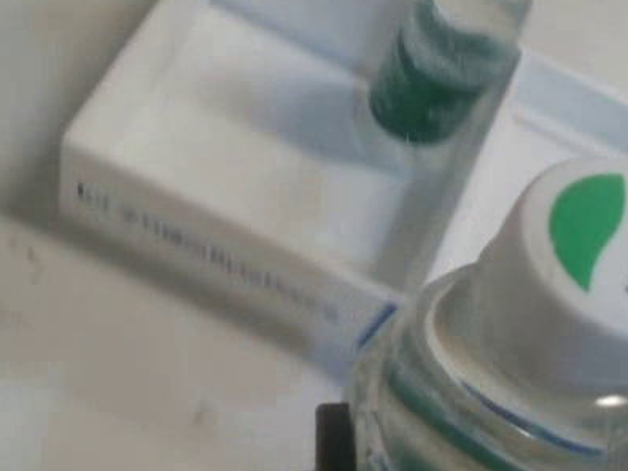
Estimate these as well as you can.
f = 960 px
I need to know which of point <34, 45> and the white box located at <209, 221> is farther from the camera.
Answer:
point <34, 45>
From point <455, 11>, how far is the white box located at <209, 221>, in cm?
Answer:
16.5 cm
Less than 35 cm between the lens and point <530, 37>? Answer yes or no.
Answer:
no
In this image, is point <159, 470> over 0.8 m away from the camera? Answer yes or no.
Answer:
no
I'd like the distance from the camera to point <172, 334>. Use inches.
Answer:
20.6 in
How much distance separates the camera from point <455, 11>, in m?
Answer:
0.499 m
